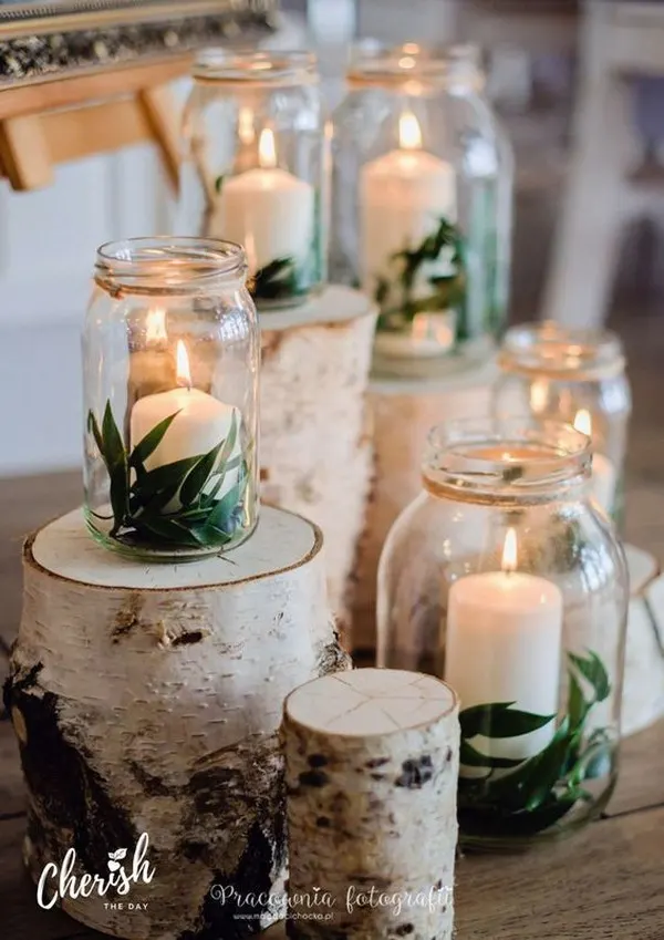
(1) Where along the depth axis is the lit candle at (505,647), counting from the camera in metres? Digits only.
Solution: 1.25
(2) How far does the clear glass jar with candle at (514,621) lie from the point of view of this shot in metres? Digits only.
Solution: 1.25
(3) Quick one: depth of the small birch log at (320,423) in metres? Digits only.
Solution: 1.45
(4) How far does the camera sit from the point at (385,332) in metres? Digits only.
Solution: 1.59
(5) If I'm looking through this camera, how far away is the point at (248,568) in metres? Digits only.
Solution: 1.19
(6) Now find how far the clear glass jar with candle at (514,621) is from the point at (385,332). (in metres) Digits only.
Solution: 0.39
(7) please estimate depth for the point at (505,399)
(in metres) Digits only.
Solution: 1.58
